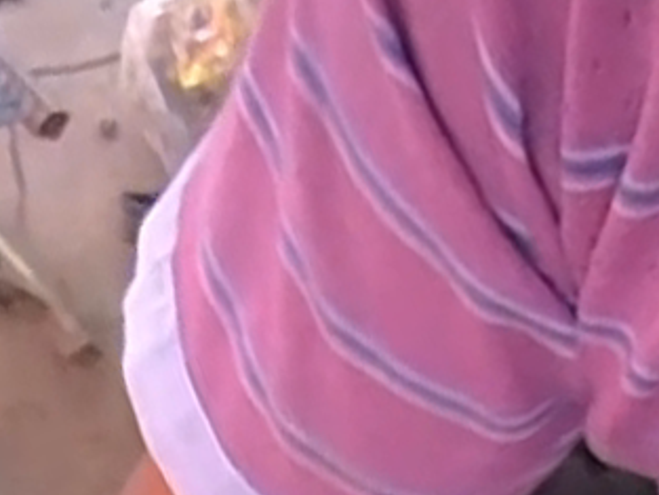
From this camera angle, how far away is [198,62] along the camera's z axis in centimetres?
143.4

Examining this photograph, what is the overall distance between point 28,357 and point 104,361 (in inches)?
3.06

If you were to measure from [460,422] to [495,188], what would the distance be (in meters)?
0.061

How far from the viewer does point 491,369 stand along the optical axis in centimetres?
30.8

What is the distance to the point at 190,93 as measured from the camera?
143.4cm

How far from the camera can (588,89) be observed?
9.95 inches

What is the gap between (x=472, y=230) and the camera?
0.283 meters

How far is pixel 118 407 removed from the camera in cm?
142.8

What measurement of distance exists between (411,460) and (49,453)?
1115mm

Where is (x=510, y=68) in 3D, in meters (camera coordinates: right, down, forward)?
(0.030, -0.030, 0.258)

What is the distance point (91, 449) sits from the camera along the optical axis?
141.6cm

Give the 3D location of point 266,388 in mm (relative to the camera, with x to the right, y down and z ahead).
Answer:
(-14, 31, 330)

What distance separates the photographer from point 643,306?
0.272 m

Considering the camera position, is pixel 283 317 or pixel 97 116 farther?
pixel 97 116

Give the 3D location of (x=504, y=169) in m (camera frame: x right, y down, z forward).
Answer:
(0.031, -0.014, 0.270)

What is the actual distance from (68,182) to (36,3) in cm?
39.3

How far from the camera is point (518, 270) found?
289mm

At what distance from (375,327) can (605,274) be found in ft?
0.174

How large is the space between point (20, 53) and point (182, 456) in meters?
1.698

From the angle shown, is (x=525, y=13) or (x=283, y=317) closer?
(x=525, y=13)

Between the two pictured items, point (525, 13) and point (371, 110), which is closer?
point (525, 13)

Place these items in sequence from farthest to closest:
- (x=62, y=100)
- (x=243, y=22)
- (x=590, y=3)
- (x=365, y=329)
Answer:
(x=62, y=100) → (x=243, y=22) → (x=365, y=329) → (x=590, y=3)

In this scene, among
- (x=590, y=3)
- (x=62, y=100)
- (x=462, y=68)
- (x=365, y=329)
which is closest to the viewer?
(x=590, y=3)
